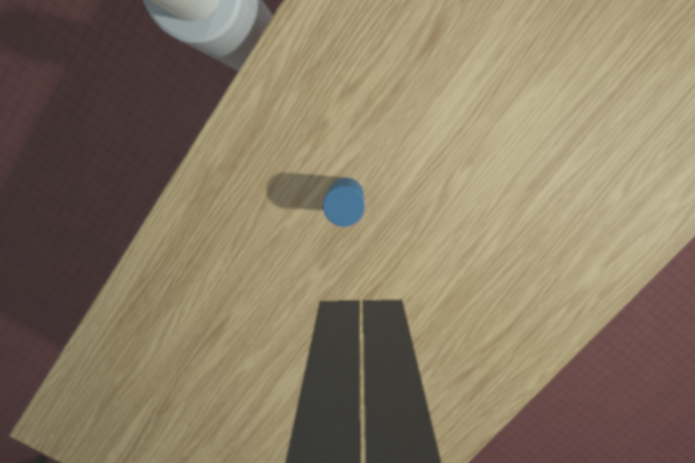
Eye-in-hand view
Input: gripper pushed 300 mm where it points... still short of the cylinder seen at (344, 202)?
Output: no
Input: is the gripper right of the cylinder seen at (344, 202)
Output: yes
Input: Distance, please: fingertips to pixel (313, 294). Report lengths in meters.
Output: 0.274 m
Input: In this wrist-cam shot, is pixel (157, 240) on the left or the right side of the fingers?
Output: left
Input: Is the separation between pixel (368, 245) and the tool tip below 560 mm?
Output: yes
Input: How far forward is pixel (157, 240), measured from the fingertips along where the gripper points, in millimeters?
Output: 239 mm
